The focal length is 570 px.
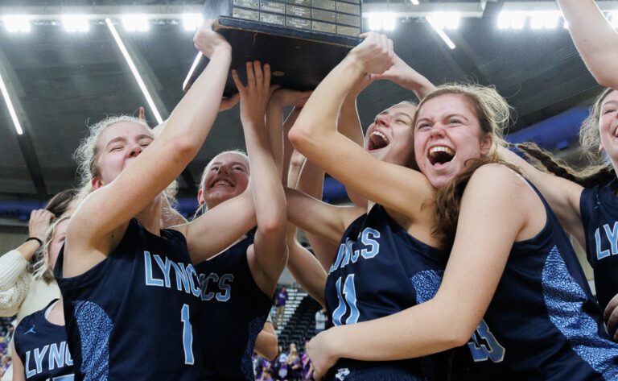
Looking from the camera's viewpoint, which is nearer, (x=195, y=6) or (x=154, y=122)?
(x=195, y=6)

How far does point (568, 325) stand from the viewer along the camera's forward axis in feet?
4.96

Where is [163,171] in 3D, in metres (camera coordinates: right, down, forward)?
(-0.44, -0.06, 1.71)

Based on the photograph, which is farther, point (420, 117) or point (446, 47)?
point (446, 47)

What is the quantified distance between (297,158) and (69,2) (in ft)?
35.9

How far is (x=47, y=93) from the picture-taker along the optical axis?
14.5m

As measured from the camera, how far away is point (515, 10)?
33.4 feet

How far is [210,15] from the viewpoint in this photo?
2.10 metres

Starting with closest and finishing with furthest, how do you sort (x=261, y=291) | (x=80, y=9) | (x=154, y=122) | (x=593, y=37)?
1. (x=593, y=37)
2. (x=261, y=291)
3. (x=80, y=9)
4. (x=154, y=122)

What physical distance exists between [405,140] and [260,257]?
744 millimetres

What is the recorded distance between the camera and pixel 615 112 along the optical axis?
2.05 m

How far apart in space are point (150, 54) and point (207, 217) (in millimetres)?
12247

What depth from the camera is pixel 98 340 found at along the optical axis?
1.68 metres

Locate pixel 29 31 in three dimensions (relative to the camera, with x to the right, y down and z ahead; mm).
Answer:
(-6382, -3618, 12977)

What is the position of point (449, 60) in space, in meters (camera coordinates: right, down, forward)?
(3.12, -2.89, 12.62)

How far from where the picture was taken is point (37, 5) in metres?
11.2

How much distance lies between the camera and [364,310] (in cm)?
167

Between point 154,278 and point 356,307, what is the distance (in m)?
0.63

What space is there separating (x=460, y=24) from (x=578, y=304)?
1122cm

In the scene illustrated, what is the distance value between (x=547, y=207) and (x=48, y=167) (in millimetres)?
16939

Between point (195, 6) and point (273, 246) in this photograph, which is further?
point (195, 6)

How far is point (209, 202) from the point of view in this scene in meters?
2.71

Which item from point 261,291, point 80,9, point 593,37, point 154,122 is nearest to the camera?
point 593,37
